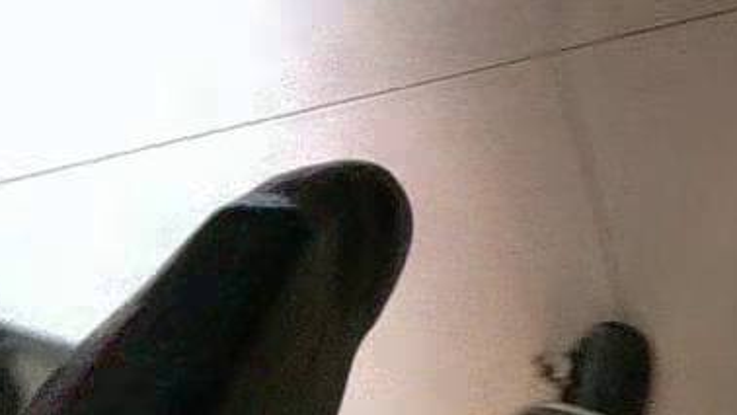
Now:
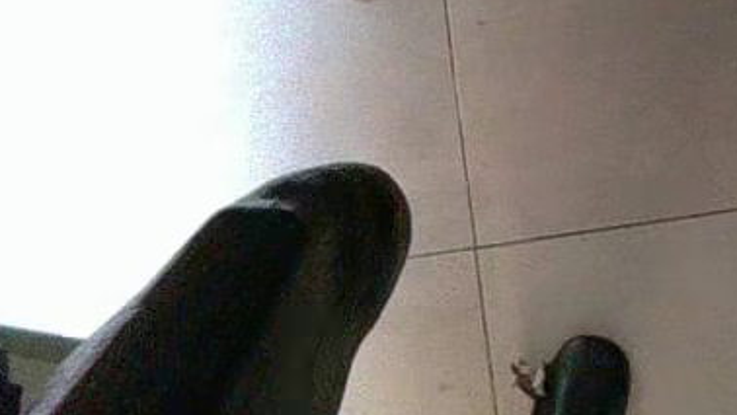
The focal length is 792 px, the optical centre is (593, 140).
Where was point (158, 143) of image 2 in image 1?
out of view
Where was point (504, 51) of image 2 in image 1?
out of view
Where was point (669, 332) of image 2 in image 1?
out of view
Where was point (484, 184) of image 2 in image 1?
out of view
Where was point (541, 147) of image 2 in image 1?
out of view
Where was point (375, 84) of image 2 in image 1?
out of view
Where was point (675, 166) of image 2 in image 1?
out of view
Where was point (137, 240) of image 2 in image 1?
[230, 69]
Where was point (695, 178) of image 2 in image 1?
out of view
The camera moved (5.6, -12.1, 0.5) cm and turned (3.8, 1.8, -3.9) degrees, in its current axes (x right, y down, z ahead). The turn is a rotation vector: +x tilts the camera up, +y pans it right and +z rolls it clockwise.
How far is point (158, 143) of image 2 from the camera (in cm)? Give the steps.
In image 1: out of view, so can't triangulate
Depth by eye: about 67.3 cm
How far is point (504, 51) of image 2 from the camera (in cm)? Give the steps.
In image 1: out of view, so can't triangulate
Depth by eye: about 66.2 cm
